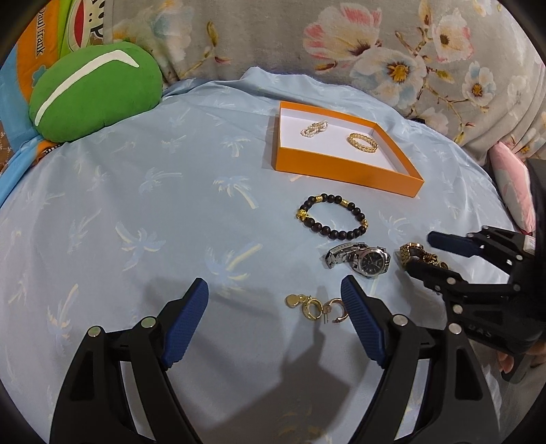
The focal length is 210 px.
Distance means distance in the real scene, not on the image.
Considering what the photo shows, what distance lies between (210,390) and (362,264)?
0.139m

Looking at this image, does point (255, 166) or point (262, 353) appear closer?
point (262, 353)

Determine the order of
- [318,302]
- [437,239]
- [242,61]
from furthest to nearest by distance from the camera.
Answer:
[242,61] → [437,239] → [318,302]

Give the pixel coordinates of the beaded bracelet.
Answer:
(333, 215)

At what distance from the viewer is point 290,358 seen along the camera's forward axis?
107mm

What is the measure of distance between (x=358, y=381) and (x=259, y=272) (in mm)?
104

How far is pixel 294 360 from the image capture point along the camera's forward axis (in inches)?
4.18

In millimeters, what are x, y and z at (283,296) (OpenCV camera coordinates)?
(7, 50, 136)

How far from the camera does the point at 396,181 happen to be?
23.5cm

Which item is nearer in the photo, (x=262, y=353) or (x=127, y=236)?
(x=262, y=353)

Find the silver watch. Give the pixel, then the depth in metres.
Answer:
(358, 259), 0.153 metres

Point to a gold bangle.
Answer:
[362,141]

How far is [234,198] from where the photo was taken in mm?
195

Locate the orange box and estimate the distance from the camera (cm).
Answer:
[341, 170], 23.2 cm

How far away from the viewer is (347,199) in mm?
221

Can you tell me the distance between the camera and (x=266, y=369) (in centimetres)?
10.0

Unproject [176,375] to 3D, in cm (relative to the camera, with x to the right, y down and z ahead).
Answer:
(-5.6, 8.8, 8.7)

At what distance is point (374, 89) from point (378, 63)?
0.082 m

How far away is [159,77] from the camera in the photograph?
37.0 centimetres

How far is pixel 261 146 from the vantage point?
0.274 meters

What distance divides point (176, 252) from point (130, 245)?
43 mm
